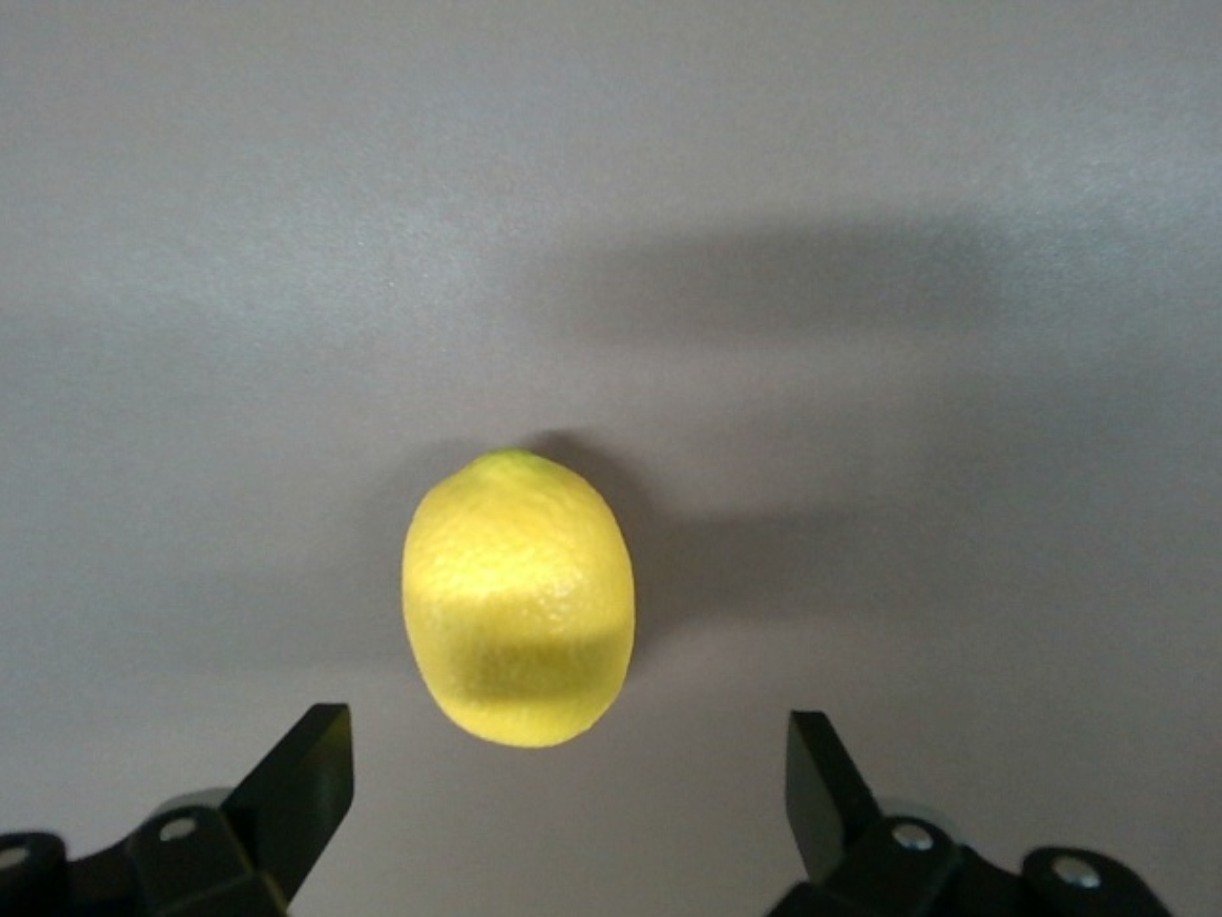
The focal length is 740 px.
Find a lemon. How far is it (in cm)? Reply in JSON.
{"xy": [520, 606], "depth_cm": 18.7}
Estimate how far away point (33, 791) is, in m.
0.270
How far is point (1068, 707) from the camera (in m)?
0.253
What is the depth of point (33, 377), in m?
0.233
